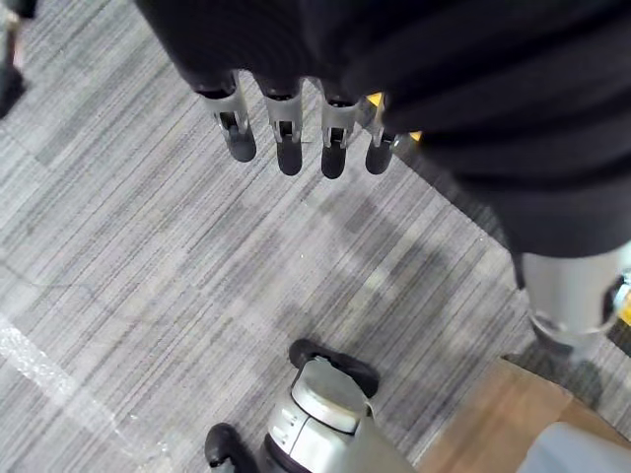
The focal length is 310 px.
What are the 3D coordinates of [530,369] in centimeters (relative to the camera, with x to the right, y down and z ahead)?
(40.1, 22.0, 59.6)

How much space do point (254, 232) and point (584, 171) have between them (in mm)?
571

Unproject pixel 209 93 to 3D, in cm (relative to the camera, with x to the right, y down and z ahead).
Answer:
(-3.8, -5.4, 10.4)

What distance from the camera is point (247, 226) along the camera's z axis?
60.5 cm

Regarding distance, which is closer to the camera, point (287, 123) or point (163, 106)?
point (287, 123)

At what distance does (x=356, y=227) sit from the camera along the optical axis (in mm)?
607

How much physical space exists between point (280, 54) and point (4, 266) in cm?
79.6

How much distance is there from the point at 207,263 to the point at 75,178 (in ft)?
1.00

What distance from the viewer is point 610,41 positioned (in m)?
0.04

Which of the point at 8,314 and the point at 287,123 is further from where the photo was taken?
the point at 8,314

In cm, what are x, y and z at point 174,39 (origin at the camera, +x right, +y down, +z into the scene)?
(-3.4, -5.0, 7.1)

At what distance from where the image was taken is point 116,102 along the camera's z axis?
61.2 centimetres

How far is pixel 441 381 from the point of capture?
592mm

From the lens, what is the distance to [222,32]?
0.07m

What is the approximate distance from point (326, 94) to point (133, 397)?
0.66 m

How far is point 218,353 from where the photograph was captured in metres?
0.59

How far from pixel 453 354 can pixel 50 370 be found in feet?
2.50

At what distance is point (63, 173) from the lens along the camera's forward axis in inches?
23.69

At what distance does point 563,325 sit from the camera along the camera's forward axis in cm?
13.0

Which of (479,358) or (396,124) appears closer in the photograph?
(396,124)

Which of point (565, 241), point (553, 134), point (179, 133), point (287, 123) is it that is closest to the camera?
point (553, 134)

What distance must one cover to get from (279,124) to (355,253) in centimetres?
45.6

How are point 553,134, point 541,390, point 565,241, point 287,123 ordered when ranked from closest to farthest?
point 553,134 → point 565,241 → point 287,123 → point 541,390
